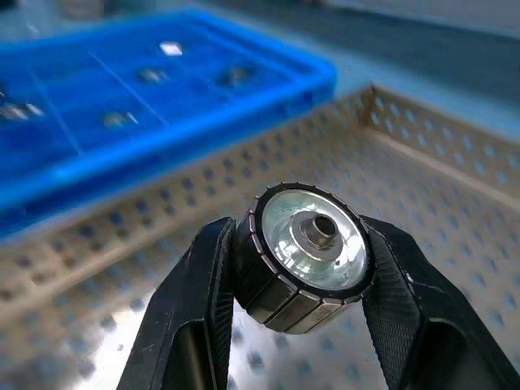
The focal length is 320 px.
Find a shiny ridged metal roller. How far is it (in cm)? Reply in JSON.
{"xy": [304, 260], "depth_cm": 7.5}
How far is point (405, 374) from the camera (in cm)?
6.4
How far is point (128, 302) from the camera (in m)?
0.165
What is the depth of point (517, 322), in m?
0.155
